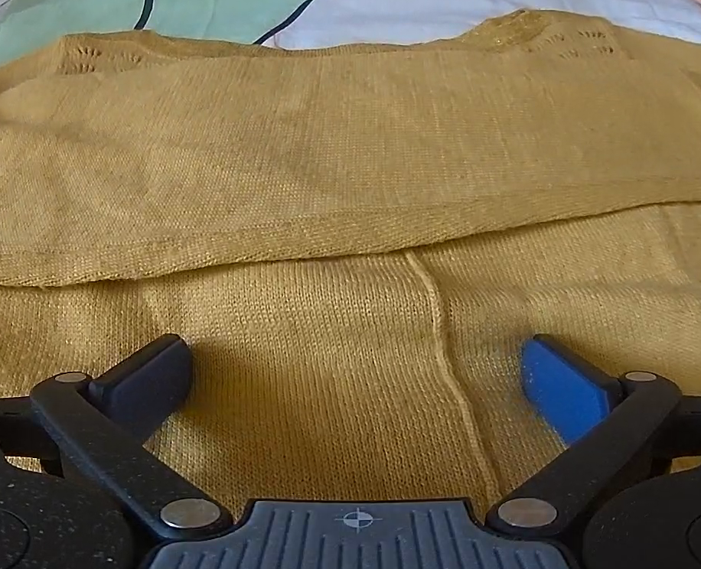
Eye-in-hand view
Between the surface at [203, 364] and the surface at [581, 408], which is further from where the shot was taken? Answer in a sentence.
The surface at [203, 364], it's more distant.
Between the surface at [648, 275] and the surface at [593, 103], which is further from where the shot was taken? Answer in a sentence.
The surface at [593, 103], it's more distant.
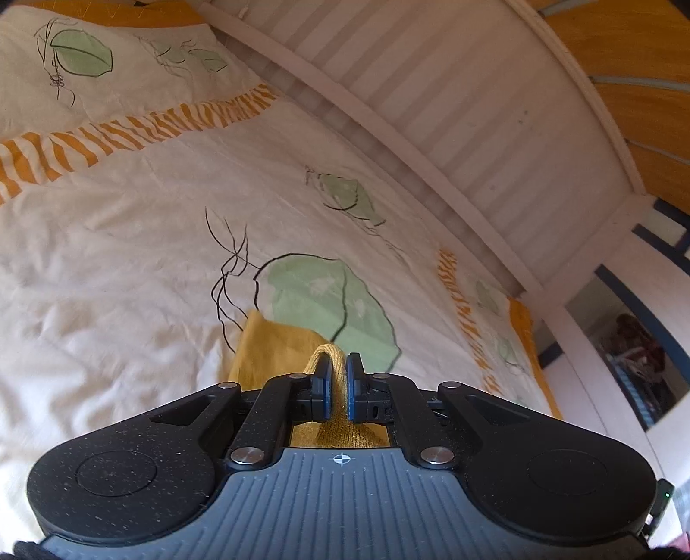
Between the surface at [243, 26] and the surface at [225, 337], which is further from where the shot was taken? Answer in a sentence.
The surface at [243, 26], it's more distant.
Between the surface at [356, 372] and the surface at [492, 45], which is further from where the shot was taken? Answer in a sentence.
The surface at [492, 45], it's more distant.
